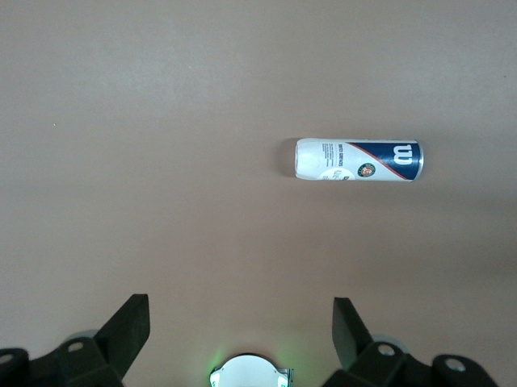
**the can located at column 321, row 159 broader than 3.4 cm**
Yes

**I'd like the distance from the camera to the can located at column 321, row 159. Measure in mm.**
532

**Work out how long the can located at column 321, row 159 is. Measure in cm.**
21.6

